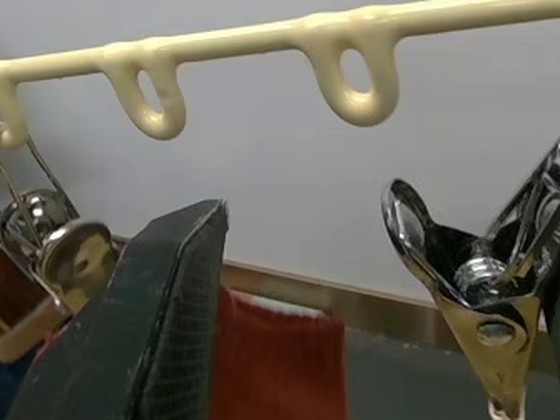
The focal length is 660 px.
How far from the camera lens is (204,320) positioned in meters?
0.086

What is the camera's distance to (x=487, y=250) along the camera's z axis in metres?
0.096

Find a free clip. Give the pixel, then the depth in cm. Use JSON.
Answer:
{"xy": [498, 286], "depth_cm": 9.2}

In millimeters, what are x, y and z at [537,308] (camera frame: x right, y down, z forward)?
(37, 14, 92)

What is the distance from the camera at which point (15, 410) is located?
0.067 metres

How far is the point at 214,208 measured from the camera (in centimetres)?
9.8

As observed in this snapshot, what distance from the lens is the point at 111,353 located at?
0.222ft

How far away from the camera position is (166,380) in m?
0.070

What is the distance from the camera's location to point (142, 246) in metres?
0.083

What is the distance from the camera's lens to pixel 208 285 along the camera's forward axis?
0.290ft
